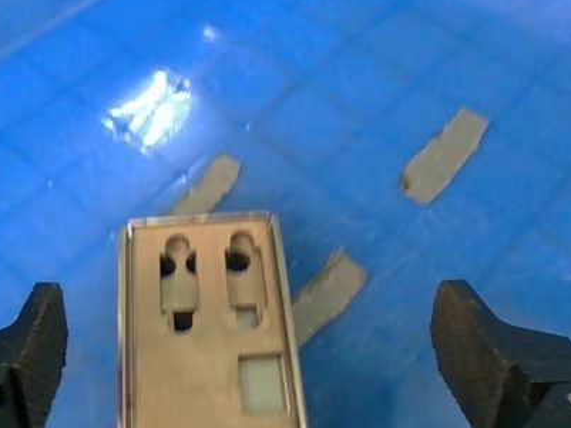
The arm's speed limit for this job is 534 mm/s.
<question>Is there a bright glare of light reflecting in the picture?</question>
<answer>Yes, there is.</answer>
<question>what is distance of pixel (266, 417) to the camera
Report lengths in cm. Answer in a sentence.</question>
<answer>From the lens, pixel (266, 417) is about 15.5 cm away.</answer>
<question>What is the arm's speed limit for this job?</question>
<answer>534 mm/s</answer>
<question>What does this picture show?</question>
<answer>A tan rectangular object with cutouts and a few greyish strips are on a shiny blue surface, with dark gripper fingers at the left and right edges.</answer>
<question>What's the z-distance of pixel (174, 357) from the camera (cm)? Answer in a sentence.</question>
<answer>The distance from the camera to pixel (174, 357) comes out to 16.3 cm.</answer>
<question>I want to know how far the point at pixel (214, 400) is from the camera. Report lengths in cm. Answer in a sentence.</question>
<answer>The z-distance from the camera to the point at pixel (214, 400) is 15.7 cm.</answer>
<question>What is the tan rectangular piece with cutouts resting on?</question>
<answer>A shiny blue surface</answer>
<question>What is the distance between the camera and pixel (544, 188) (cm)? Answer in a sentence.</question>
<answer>The camera is separated from pixel (544, 188) by 22.8 cm.</answer>
